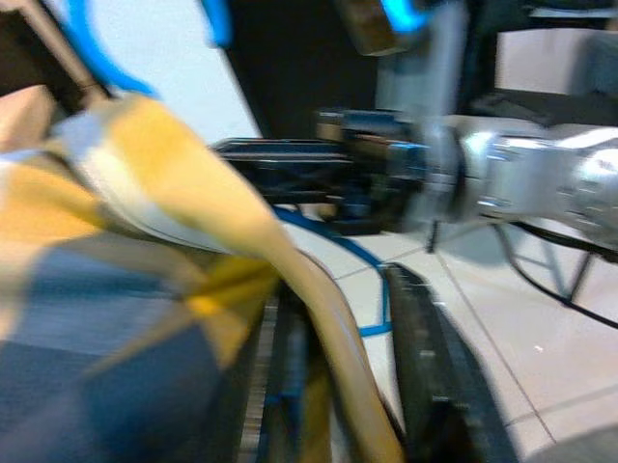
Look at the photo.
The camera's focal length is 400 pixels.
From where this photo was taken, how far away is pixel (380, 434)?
8.0 centimeters
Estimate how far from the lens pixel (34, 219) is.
9.7 centimeters
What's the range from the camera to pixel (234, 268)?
10.6 centimeters
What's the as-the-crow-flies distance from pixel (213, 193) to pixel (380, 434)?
6.3 centimeters
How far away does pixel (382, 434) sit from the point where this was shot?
8.0 centimeters
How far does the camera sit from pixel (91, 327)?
8.8 centimeters
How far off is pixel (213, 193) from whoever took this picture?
8.9 centimeters
